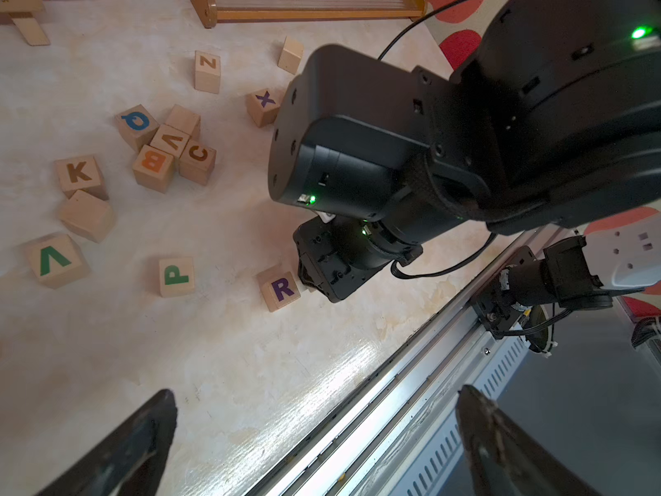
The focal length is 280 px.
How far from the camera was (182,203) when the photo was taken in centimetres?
29.5

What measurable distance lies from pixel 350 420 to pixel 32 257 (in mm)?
329

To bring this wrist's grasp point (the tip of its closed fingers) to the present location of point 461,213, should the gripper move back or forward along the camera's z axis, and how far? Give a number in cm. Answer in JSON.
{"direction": "forward", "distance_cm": 3.0}

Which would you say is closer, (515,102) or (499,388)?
(515,102)

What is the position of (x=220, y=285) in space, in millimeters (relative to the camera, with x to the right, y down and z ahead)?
(-118, 38, 288)

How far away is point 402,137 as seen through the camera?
0.381ft

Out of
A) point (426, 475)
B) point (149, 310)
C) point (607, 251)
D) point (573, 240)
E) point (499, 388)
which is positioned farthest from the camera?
point (499, 388)

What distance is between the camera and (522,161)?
0.374 ft

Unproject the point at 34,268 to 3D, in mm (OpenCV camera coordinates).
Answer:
(-233, 15, 201)

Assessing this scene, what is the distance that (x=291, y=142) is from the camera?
0.128m

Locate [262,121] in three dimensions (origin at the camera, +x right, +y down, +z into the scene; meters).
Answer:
(-0.092, -0.159, 0.364)

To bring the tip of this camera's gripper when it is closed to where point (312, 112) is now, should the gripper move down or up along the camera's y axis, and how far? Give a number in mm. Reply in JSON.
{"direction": "up", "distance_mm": 99}

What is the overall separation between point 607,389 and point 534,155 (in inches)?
25.22

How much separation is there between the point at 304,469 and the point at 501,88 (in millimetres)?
329

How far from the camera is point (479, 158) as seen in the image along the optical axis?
12.9 cm

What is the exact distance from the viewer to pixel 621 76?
91mm

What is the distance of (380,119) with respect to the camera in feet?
0.374

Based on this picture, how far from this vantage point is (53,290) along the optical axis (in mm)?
225

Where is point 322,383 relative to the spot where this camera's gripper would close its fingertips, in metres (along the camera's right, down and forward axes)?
(-0.003, 0.091, 0.213)

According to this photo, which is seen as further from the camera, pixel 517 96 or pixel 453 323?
pixel 453 323

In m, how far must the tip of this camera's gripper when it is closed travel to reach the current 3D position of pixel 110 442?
0.057

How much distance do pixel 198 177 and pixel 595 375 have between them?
70.9 centimetres

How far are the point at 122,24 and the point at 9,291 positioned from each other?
31.5 cm

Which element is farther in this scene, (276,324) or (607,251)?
(607,251)

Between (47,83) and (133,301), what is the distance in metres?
0.238

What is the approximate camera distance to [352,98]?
0.112 meters

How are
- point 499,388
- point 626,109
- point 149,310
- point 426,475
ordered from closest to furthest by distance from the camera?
point 626,109
point 149,310
point 426,475
point 499,388
